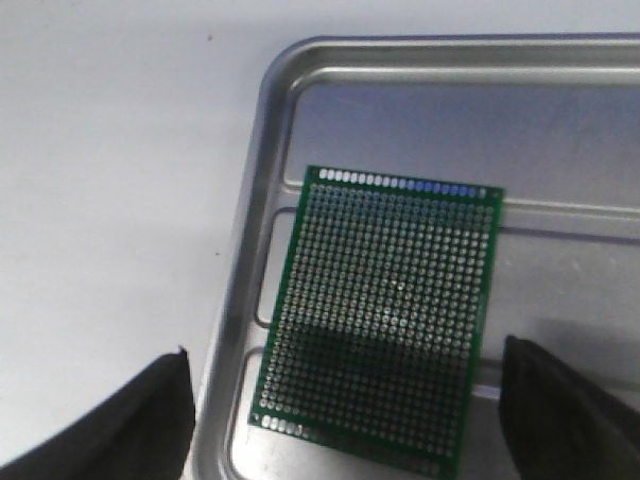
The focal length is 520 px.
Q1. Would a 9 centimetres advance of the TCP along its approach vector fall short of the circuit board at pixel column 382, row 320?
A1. nope

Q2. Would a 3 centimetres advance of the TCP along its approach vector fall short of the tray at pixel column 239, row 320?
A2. yep

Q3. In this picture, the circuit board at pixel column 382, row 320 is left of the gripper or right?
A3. Easy: right.

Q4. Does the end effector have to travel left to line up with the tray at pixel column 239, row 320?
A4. yep

